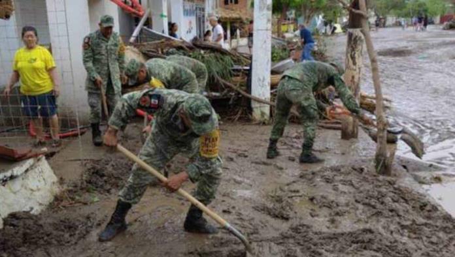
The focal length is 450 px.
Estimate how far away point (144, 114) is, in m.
5.732
